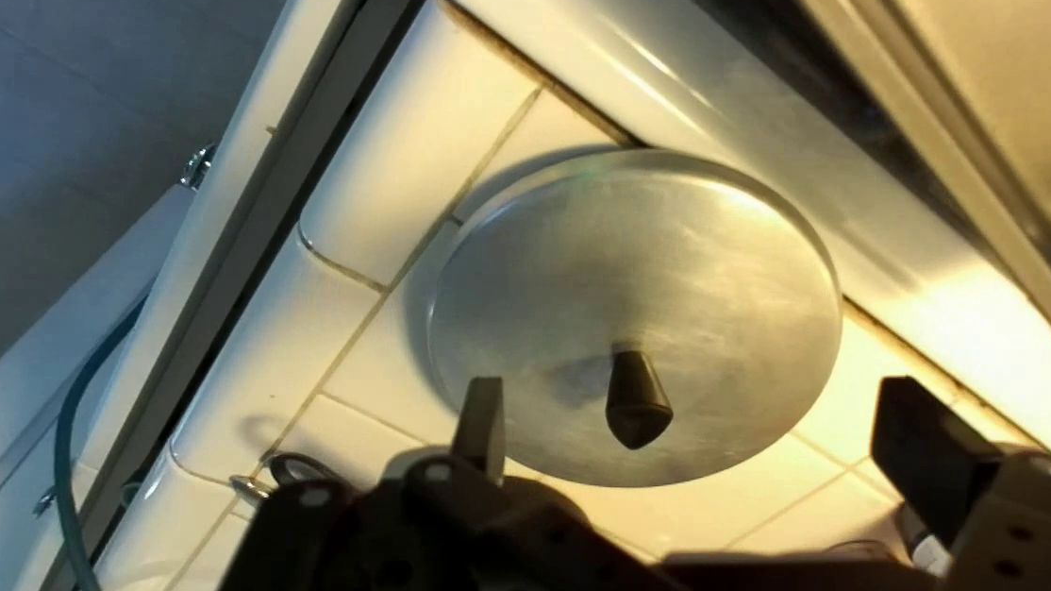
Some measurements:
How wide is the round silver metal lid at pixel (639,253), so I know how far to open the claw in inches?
The round silver metal lid at pixel (639,253) is roughly 5.7 inches across.
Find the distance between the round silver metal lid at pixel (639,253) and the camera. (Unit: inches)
The camera's distance to the round silver metal lid at pixel (639,253) comes out to 9.0 inches.
